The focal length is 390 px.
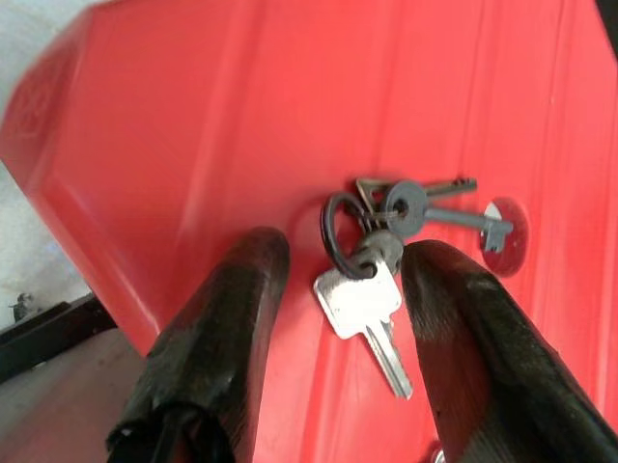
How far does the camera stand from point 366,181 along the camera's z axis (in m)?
0.120

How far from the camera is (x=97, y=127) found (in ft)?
0.293

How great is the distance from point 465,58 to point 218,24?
9.7 centimetres

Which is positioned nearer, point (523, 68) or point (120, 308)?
point (120, 308)

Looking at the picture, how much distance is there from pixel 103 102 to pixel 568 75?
19.7 centimetres

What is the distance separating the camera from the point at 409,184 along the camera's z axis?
0.124 metres

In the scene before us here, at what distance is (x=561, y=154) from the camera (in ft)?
0.586

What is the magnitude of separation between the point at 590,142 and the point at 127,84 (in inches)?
8.10

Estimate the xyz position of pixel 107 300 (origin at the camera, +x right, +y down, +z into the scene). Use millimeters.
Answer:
(-48, 18, 93)

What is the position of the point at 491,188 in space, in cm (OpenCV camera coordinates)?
(7.4, -1.4, 15.5)

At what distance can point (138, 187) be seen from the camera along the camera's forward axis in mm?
93

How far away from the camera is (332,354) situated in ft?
0.381

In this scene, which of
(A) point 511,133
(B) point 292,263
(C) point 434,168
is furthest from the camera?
(A) point 511,133

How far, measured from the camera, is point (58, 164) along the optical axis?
86mm

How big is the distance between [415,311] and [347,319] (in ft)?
0.066

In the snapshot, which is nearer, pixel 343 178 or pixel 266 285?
pixel 266 285

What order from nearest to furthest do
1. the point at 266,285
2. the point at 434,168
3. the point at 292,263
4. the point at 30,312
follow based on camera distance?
the point at 266,285, the point at 292,263, the point at 434,168, the point at 30,312

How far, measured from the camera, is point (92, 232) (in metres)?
0.088

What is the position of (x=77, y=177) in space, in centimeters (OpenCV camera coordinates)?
(-5.1, -1.1, 8.7)

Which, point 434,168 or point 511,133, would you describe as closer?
point 434,168

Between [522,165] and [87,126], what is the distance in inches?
6.36

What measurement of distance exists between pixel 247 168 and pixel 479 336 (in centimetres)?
7.1

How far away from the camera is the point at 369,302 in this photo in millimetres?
115
